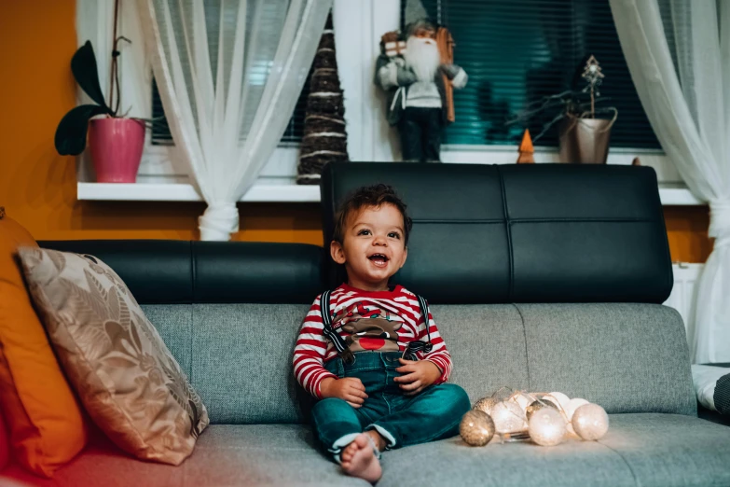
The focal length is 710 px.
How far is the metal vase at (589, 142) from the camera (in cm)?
253.1
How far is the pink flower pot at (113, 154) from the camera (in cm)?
232.8
